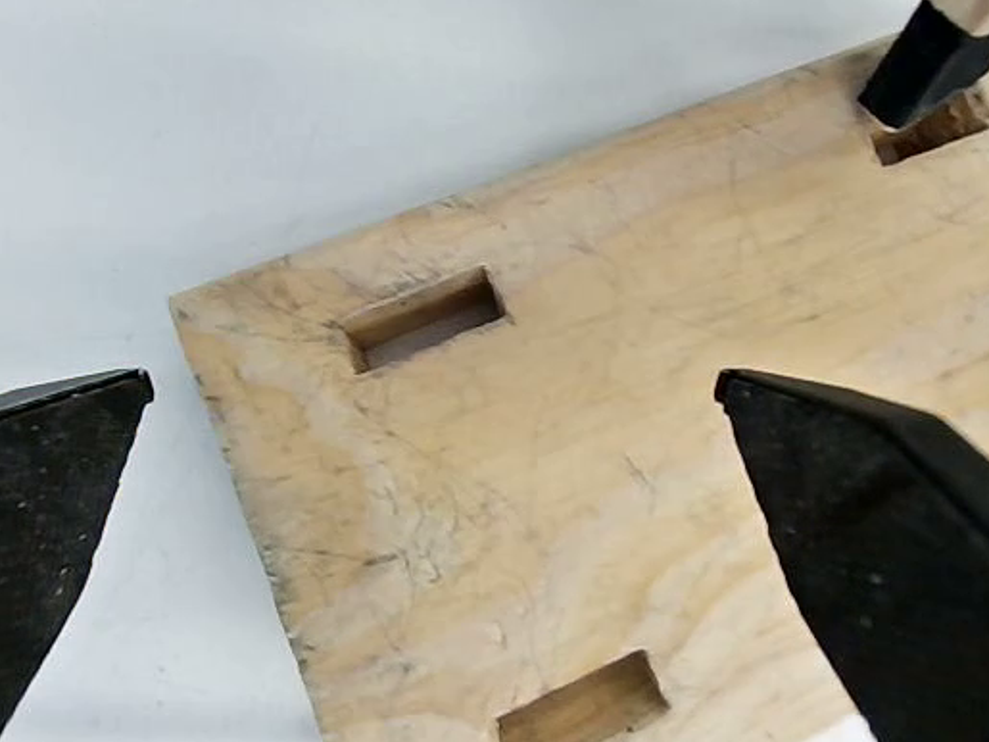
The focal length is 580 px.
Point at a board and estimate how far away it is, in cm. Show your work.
Pixel: (507, 525)
Endpoints: (600, 147), (813, 732)
Span in pixels = √((813 − 600)² + (732 − 147)²) = 623 px
Physical span ≈ 13.3 cm
Depth = focal length × physical span / span in pixels = 580 × 13.3 / 623 = 12.4 cm
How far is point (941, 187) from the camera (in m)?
0.143
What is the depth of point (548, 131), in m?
0.167
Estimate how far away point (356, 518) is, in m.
0.120
